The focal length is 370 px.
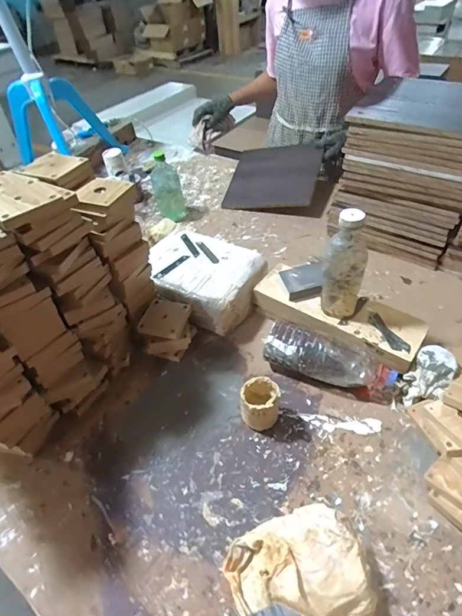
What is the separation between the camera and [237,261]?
2.704 ft

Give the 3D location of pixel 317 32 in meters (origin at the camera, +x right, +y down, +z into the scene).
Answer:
(0.247, -0.786, 1.051)

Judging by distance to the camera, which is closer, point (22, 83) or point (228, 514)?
point (228, 514)

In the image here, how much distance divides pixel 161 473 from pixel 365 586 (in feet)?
1.05

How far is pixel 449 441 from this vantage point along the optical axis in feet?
1.83

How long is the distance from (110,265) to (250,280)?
0.30 meters

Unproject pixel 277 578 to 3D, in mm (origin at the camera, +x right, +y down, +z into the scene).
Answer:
(58, 336, 456)

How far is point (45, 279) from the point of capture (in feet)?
1.74

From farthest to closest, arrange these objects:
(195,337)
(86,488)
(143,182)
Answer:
(143,182)
(195,337)
(86,488)

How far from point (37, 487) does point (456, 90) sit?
1.20 m

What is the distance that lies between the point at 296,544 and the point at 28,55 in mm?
1354

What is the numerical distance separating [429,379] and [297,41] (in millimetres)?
1031

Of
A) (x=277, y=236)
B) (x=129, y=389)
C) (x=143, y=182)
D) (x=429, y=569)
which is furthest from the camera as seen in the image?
(x=143, y=182)

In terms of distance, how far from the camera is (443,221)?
2.701 ft

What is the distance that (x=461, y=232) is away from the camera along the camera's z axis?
808 mm

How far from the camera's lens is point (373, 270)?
0.91 m

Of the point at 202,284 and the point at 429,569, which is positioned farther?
the point at 202,284

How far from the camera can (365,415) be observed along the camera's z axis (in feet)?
2.15

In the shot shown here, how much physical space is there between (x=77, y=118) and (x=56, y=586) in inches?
95.50

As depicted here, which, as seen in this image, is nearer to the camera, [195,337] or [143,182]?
[195,337]

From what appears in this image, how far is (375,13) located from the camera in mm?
984

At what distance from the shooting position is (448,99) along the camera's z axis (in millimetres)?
857

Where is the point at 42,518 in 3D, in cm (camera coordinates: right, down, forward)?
(-27.4, 30.6, 53.3)
